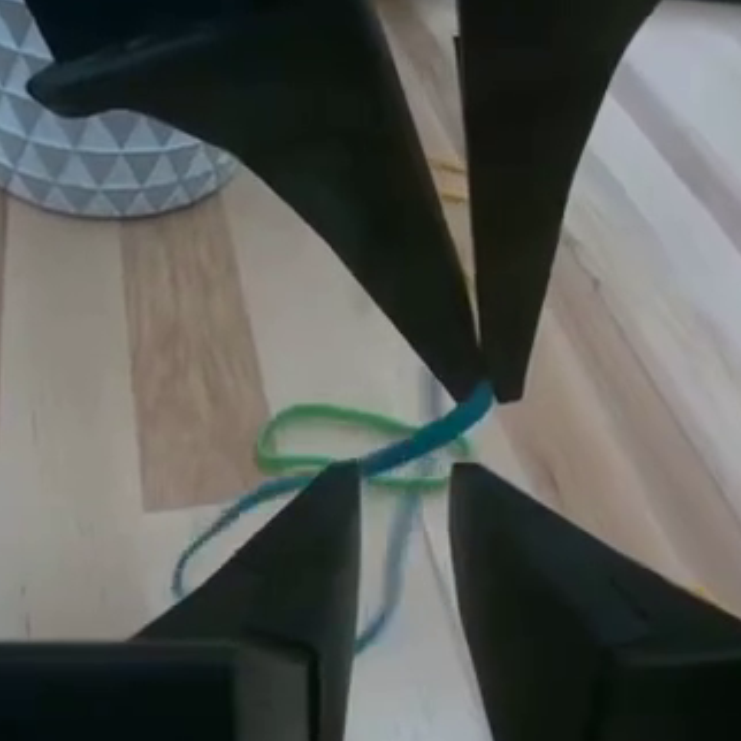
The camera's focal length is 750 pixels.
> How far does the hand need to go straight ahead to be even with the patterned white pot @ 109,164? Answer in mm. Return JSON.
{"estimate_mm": 200}
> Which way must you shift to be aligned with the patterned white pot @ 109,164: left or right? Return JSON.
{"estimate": "left"}
